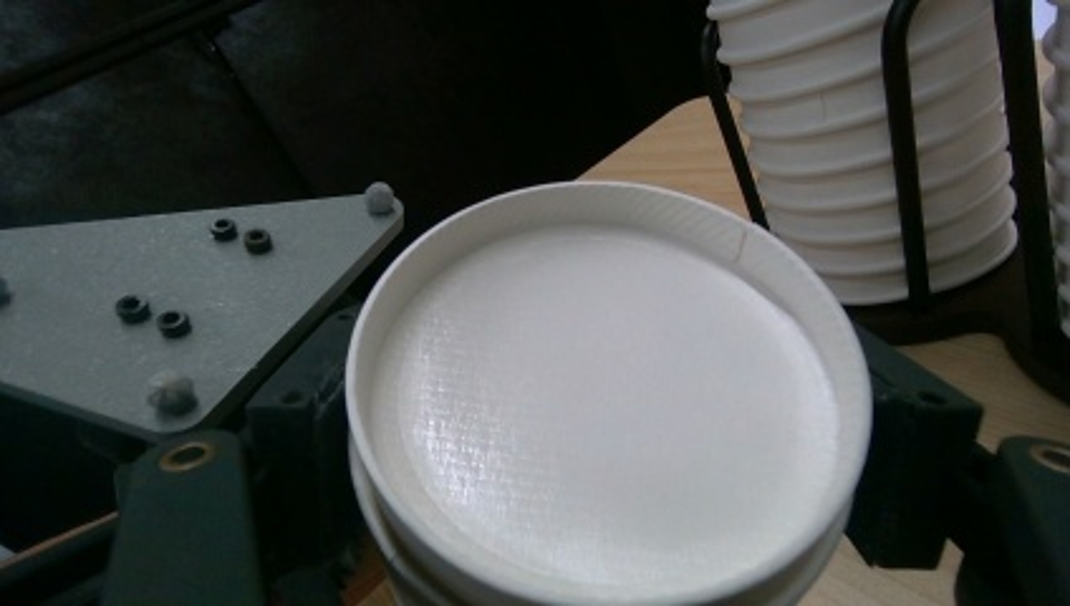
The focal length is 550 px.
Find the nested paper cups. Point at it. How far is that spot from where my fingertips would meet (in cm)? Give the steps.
Where the fingertips would meet: at (577, 334), depth ≈ 11.2 cm
Nested paper cups: at (606, 417), depth ≈ 6.8 cm
Forward = object depth − fingertip depth = 6.8 − 11.2 = -4.4 cm
Right of the fingertips ≈ 0.0 cm
Down from the fingertips ≈ 0.8 cm
Distance = √(forward² + right² + down²) = √((-4.4)² + 0.0² + 0.8²) = 4.5 cm
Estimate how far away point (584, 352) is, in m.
0.084
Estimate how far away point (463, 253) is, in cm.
8.0
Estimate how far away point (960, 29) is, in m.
0.162
